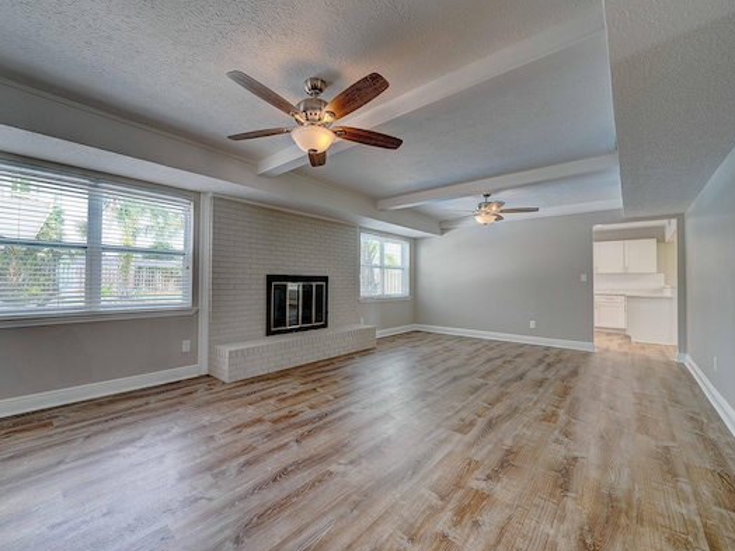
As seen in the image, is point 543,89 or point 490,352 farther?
point 490,352

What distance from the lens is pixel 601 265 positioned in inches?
303

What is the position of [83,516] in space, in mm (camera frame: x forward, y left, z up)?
(1476, 1423, -1204)

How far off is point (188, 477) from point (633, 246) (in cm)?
875

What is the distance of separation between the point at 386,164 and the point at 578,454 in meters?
3.13

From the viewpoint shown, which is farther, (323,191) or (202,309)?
(323,191)

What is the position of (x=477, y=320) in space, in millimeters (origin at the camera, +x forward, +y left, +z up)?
(6848, -2182, -914)

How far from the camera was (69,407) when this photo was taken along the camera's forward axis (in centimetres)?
267

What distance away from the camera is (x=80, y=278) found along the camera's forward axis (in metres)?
2.86

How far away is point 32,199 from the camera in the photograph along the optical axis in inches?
101

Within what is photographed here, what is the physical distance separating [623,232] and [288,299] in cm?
742

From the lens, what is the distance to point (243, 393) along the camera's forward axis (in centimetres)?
322

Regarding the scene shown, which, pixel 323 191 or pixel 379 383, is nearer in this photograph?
pixel 379 383

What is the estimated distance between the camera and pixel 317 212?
16.2ft

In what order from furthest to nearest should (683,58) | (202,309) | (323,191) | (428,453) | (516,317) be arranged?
(516,317) > (323,191) > (202,309) > (428,453) > (683,58)

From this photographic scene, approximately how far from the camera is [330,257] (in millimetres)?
5489

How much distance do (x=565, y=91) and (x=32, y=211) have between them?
4.40 metres

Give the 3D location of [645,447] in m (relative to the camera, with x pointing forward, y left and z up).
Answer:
(2.50, -1.94, -1.22)

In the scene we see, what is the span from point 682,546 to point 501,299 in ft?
17.0

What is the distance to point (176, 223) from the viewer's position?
11.8 feet

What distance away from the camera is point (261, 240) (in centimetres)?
435

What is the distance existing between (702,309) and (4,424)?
6.89 metres

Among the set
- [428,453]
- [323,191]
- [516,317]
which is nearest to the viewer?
[428,453]
